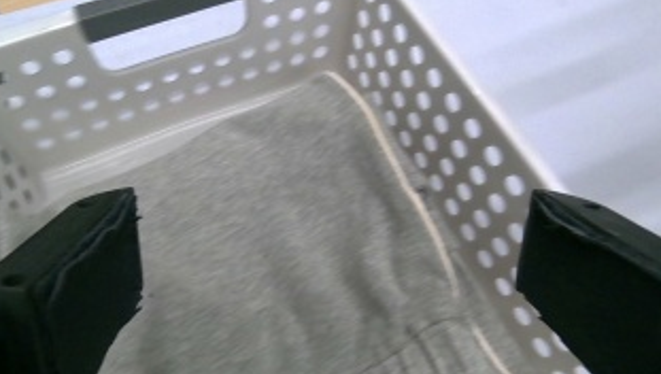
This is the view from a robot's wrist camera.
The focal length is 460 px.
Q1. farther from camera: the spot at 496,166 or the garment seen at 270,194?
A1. garment seen at 270,194

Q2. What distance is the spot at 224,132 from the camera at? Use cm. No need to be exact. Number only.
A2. 25

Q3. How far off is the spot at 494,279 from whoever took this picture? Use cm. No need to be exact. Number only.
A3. 22

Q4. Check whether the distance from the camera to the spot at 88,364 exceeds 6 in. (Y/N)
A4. N

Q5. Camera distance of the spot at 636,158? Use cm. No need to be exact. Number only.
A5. 29

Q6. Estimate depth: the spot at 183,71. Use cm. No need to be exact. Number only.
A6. 25

